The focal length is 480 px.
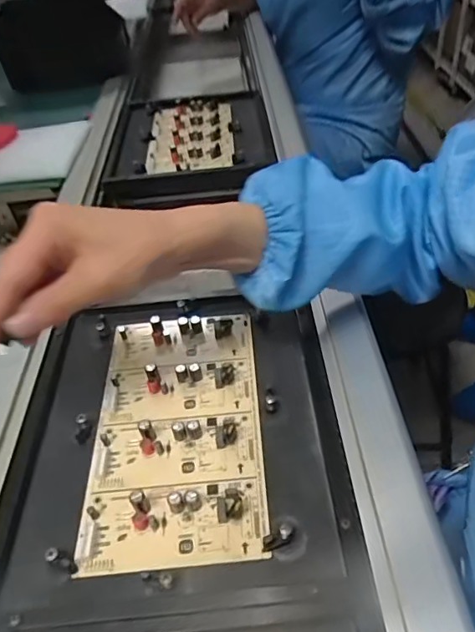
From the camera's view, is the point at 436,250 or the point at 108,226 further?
the point at 436,250

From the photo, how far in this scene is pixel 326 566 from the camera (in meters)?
0.28

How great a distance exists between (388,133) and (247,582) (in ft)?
3.71

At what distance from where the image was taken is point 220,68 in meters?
1.43

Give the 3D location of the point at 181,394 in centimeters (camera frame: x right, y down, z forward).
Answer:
(-4.6, 6.5, 39.2)

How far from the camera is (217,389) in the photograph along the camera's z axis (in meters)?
0.39

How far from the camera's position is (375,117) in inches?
44.54

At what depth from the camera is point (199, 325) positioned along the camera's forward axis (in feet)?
1.45

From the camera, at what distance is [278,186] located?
0.33m

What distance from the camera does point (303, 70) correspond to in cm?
117.1

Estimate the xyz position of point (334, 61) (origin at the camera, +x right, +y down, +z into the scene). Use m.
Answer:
(0.224, -0.581, 1.127)

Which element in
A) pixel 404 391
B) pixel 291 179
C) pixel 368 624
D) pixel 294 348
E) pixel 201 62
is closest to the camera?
pixel 368 624

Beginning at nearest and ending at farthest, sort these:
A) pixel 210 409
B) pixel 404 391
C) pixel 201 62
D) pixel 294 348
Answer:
pixel 210 409 < pixel 294 348 < pixel 404 391 < pixel 201 62

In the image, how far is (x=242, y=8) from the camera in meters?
1.53

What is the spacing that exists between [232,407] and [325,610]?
0.527ft

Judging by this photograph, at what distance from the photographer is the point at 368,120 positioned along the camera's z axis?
1.13 m

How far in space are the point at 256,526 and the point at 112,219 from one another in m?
0.21

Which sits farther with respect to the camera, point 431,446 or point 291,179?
point 431,446

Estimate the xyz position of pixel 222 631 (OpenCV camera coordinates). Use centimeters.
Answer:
(-0.9, 18.0, 26.0)

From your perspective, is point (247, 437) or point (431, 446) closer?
point (247, 437)

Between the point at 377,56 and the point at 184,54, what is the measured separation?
2.240 ft

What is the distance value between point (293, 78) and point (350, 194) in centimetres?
98.2

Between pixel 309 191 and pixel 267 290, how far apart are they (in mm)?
76
